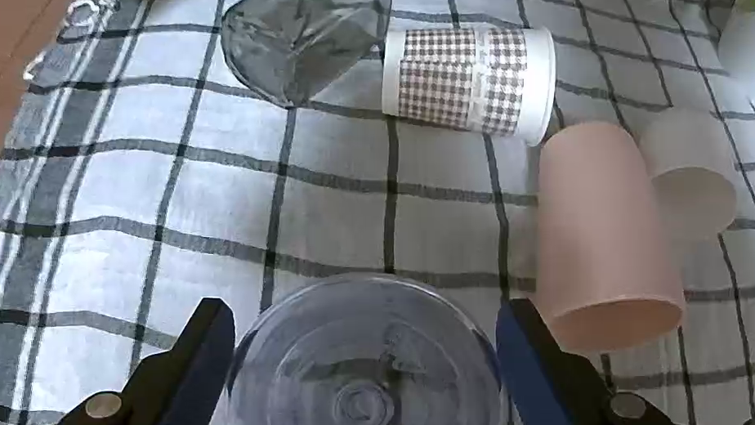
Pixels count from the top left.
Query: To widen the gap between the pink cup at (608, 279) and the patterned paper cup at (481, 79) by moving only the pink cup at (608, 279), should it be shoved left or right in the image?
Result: right
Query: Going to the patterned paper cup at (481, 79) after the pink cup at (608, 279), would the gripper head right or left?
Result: left
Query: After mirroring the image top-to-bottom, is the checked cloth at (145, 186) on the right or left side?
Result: left
